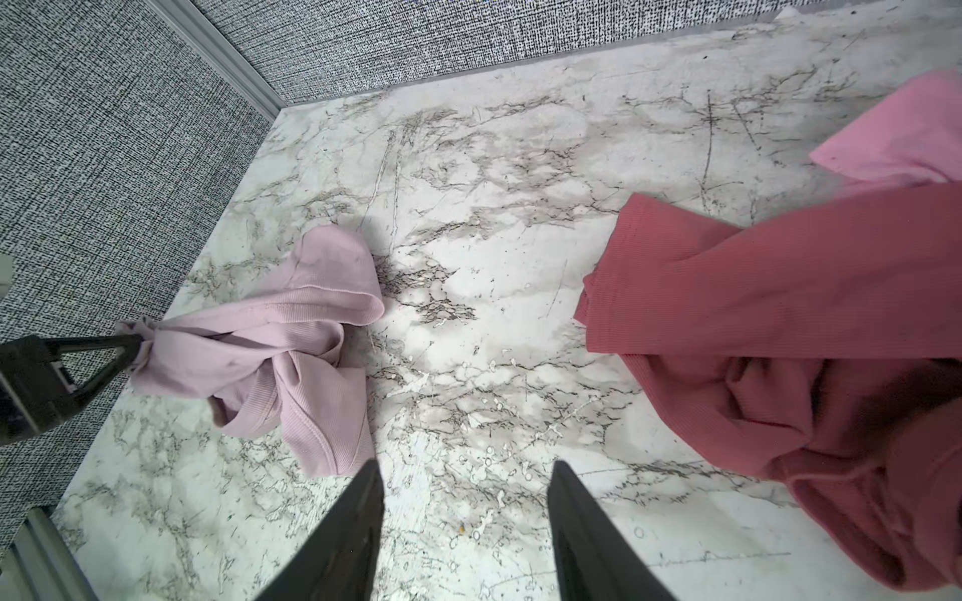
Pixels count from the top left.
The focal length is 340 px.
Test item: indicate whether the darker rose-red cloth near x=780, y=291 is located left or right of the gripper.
Aligning the TCP with the darker rose-red cloth near x=780, y=291 requires a shift to the right.
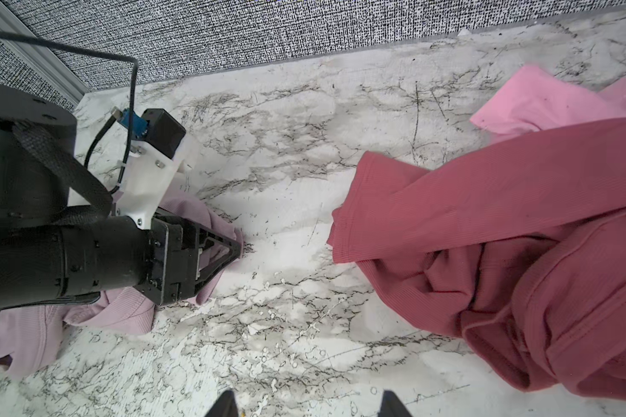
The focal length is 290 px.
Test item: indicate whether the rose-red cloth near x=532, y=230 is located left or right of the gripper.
Aligning the TCP with the rose-red cloth near x=532, y=230 requires a shift to the right.
